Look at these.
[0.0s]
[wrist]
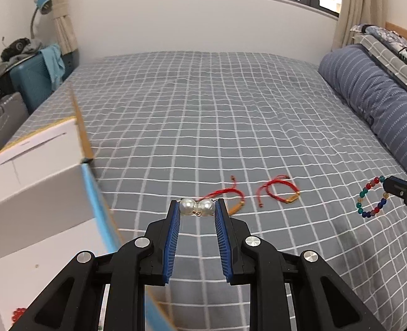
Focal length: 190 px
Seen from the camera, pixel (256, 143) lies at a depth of 46.8 cm.
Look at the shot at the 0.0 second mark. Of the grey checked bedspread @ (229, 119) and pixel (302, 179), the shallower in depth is pixel (302, 179).
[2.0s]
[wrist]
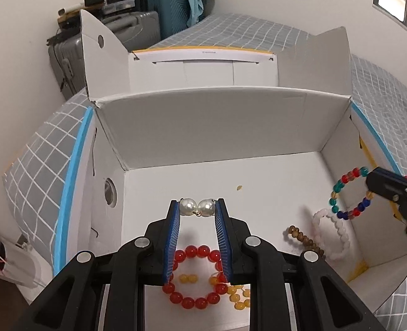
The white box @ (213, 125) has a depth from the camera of 21.8 cm.
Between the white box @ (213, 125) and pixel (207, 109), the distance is 2.5 cm.
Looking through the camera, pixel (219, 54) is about 37.3 cm away.
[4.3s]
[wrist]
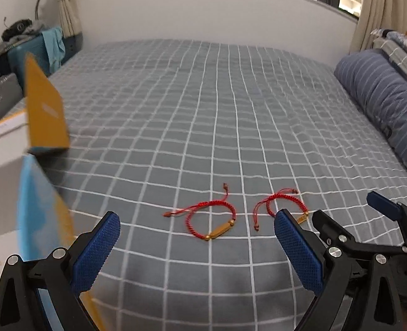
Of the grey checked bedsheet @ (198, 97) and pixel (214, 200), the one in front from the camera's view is pixel (214, 200).
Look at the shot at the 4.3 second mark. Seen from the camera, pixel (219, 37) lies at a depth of 85.9 cm.
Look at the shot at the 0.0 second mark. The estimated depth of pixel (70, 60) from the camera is 86.4 cm.
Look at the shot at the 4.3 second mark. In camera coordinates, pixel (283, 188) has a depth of 29.5 cm.
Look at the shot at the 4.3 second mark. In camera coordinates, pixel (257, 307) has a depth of 16.6 cm.
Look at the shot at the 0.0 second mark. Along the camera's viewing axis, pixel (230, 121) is 54.9 cm out.
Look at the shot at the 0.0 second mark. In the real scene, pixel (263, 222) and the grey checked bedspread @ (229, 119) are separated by 34.9 cm, point to point.
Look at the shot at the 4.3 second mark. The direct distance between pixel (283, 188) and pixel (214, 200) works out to 12.0 cm.
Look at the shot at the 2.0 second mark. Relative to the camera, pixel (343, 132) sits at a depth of 23.6 cm.
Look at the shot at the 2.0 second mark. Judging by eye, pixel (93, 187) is 15.3 cm from the camera.
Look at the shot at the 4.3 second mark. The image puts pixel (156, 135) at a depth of 37.7 cm.
